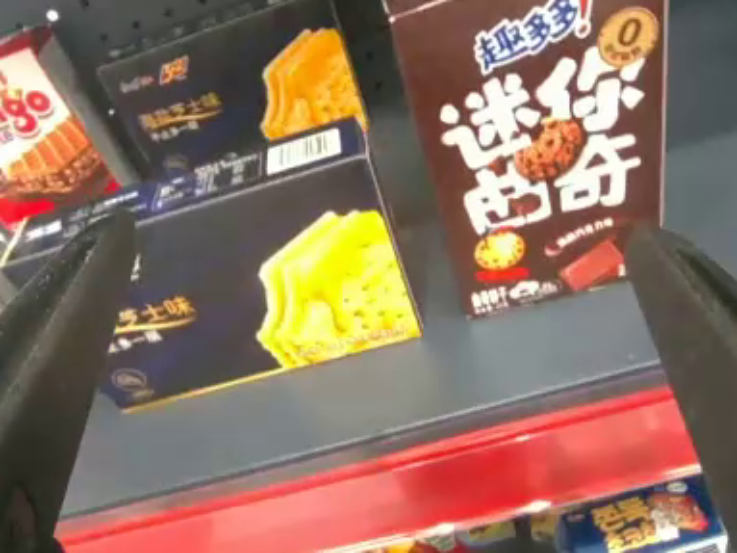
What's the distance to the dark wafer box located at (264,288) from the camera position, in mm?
Looks like 269 millimetres.
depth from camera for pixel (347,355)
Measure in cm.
30.5 centimetres.
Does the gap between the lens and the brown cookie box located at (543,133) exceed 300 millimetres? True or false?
false
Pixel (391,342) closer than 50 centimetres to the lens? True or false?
true
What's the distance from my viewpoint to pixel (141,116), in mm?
It's 421 millimetres away.
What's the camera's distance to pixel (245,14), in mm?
It's roughly 394 millimetres from the lens.
